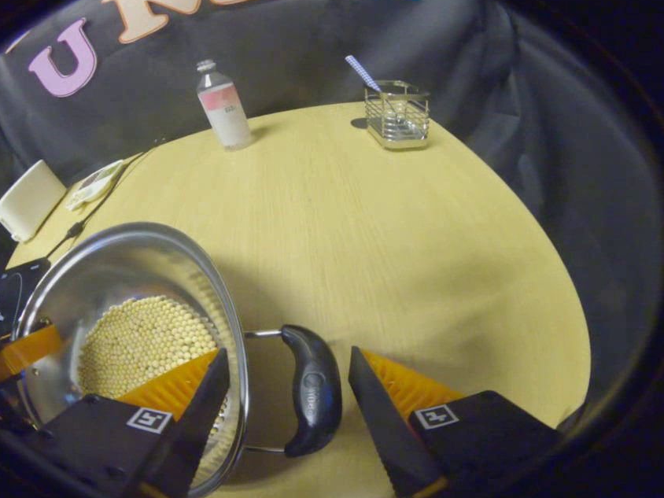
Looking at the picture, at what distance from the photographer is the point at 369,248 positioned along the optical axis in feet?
0.79

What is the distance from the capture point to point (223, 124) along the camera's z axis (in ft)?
1.13

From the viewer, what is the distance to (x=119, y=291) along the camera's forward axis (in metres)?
0.19

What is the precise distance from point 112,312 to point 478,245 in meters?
0.40

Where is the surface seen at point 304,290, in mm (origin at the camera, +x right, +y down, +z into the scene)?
(-23, 41, 217)

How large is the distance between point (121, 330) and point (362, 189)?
324mm

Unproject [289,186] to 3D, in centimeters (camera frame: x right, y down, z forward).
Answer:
(-5.1, -8.9, 30.9)

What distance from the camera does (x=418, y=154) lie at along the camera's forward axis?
337 millimetres

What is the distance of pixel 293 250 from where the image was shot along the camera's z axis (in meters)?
0.24

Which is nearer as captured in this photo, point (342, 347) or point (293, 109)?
point (342, 347)

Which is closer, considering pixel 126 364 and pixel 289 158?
pixel 126 364

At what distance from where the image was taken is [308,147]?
371mm

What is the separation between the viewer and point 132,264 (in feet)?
0.59

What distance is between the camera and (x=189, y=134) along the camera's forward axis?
49.3 centimetres

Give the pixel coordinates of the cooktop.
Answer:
(11, 298)

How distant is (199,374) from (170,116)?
631 millimetres

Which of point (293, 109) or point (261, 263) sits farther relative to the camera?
point (293, 109)

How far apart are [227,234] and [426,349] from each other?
0.23 m
